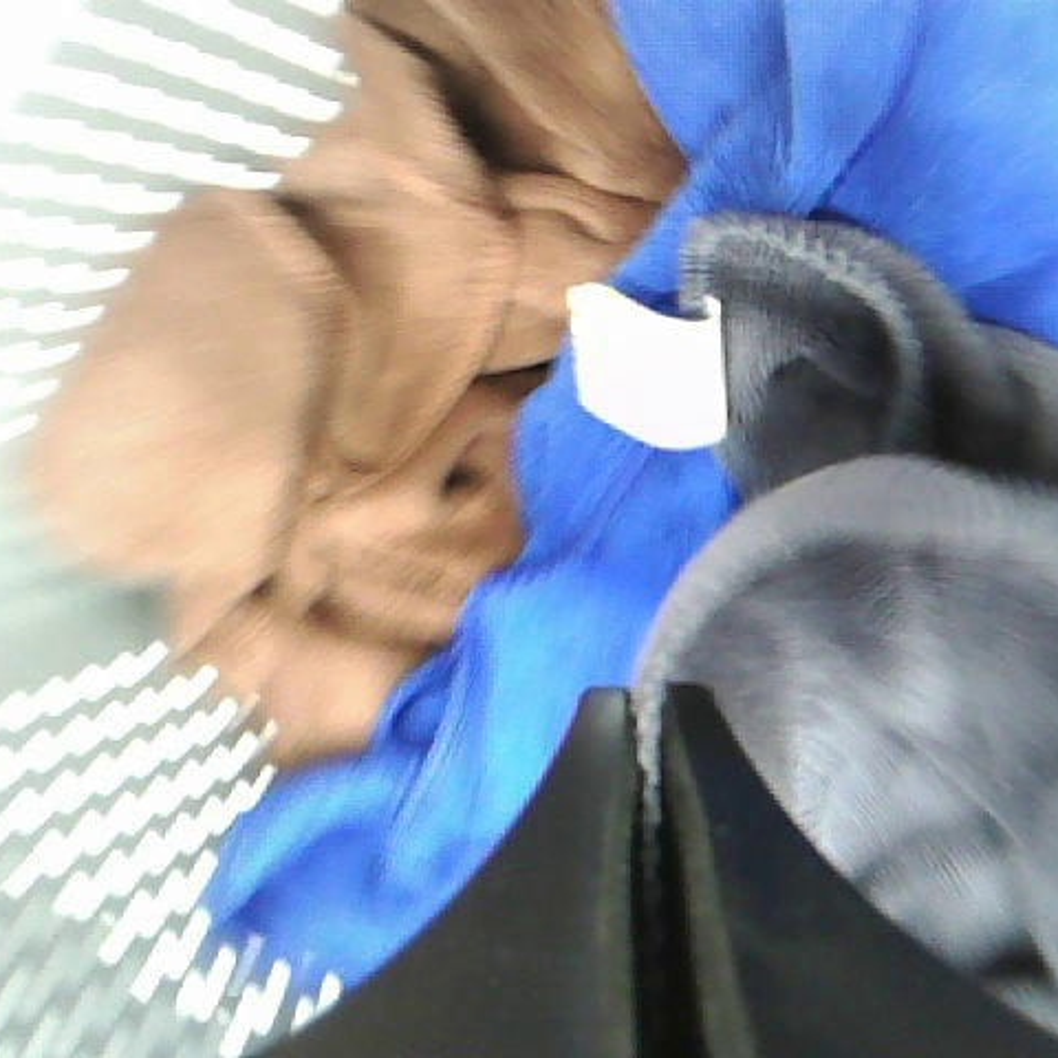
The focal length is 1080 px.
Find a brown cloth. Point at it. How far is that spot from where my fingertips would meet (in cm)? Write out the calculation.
Where the fingertips would meet: pixel (638, 767), depth ≈ 12.1 cm
Brown cloth: pixel (274, 439), depth ≈ 22.4 cm
Ahead = object depth - fingertip depth = 22.4 - 12.1 = 10.3 cm
Right of the fingertips ≈ -7.5 cm
Down from the fingertips ≈ -4.0 cm
Distance = sqrt(ahead^2 + right^2 + down^2) = sqrt(10.3^2 + (-7.5)^2 + (-4.0)^2) = 13.4 cm
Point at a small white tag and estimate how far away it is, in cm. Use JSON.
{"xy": [651, 375], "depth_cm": 18.6}
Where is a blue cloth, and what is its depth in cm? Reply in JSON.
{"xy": [959, 126], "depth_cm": 16.5}
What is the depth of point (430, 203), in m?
0.205
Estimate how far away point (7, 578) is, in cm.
23.8
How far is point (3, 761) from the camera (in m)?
0.222
